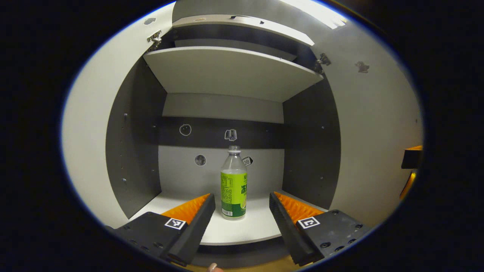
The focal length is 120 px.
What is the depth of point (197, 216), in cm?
8.9
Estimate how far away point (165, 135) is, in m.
0.377
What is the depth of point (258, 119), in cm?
46.7
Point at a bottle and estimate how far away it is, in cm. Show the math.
Pixel: (233, 184)
Endpoints: (220, 182), (247, 182)
Apparent span = 247 - 220 = 27 px
True span ~ 5.8 cm
Distance = focal length * true span / apparent span = 120 * 5.8 / 27 = 25.8 cm
